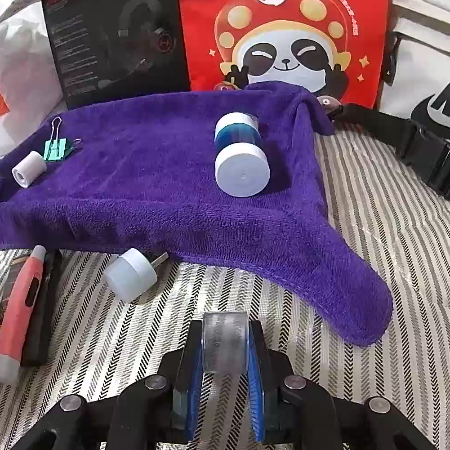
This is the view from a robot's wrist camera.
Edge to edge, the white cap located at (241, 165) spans 3 cm.
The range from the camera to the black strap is 18 cm.
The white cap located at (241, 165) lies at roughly 17 cm from the camera.
